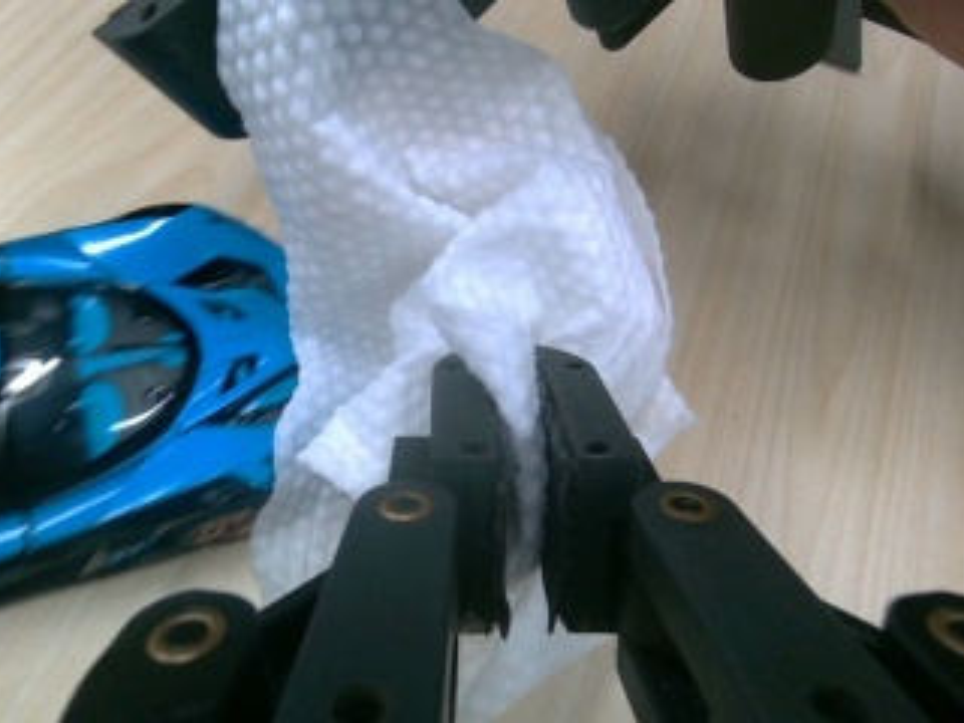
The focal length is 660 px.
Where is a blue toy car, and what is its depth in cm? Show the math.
Location: (52, 372)
Opposite edges: (1, 246), (70, 576)
Size in the image = √((70 - 1)² + (576 - 246)²) = 337 px
Real size ≈ 6.3 cm
Distance = focal length · real size / size in the image = 660 · 6.3 / 337 = 12.3 cm
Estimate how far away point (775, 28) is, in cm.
14.7
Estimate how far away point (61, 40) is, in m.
0.185
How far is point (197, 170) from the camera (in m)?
0.172
